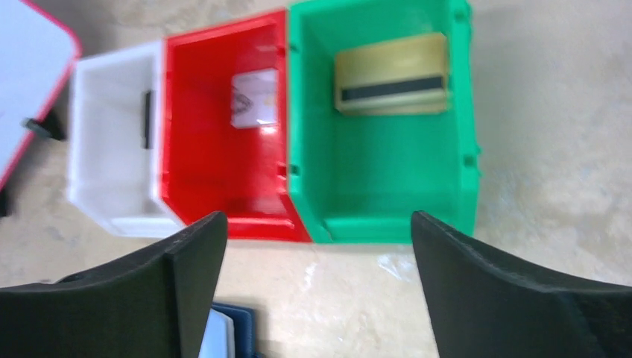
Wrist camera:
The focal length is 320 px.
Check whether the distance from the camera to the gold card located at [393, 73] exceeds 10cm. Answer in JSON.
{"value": true}

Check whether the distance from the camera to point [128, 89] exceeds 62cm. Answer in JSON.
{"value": false}

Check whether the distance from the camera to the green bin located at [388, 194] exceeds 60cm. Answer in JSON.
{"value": false}

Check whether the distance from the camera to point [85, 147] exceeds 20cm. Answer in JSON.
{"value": true}

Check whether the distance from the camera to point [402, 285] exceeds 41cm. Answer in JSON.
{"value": false}

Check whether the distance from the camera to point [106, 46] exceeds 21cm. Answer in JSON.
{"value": true}

